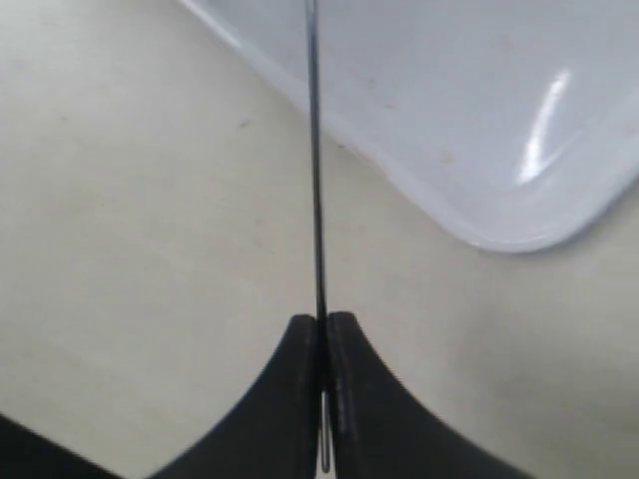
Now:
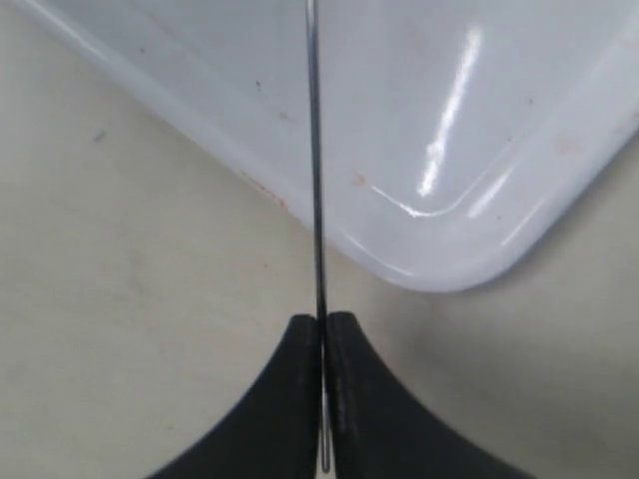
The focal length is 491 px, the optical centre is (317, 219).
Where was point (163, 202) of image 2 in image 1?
[288, 173]
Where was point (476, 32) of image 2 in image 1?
[553, 34]
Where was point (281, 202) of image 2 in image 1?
[382, 173]
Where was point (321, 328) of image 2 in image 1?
on the gripper
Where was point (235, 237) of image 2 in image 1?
[342, 203]
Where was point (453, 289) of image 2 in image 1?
[529, 251]
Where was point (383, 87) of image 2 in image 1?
[472, 80]
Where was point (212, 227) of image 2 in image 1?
[325, 194]
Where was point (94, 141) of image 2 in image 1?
[240, 125]
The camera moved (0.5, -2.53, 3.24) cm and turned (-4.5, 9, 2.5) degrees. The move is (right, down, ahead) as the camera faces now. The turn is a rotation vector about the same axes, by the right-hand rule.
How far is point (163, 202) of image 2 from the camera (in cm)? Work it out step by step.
Match in image 1: (288, 173)
Lens distortion: small
With the camera's turn undone = (288, 173) rotated by (4.5, -9, -2.5) degrees = (206, 135)
Disparity in y = 135 − 202 = -67 px
Pixels from centre = 135 − 219 = -84 px
Depth = (focal length × move down − pixels from centre × move ahead) ÷ disparity = (491 × (-2.53) − (-84) × 3.24) ÷ (-67) = (-1242.23 − (-272.16)) ÷ (-67) = -970.07 ÷ (-67) = 14.5 cm
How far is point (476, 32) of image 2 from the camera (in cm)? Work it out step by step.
Match in image 1: (553, 34)
Lens distortion: small
With the camera's turn undone = (553, 34) rotated by (4.5, -9, -2.5) degrees = (461, -7)
Disparity in y = -7 − 32 = -39 px
Pixels from centre = -7 − 219 = -226 px
Depth = (focal length × move down − pixels from centre × move ahead) ÷ disparity = (491 × (-2.53) − (-226) × 3.24) ÷ (-39) = (-1242.23 − (-732.24)) ÷ (-39) = -509.99 ÷ (-39) = 13.1 cm
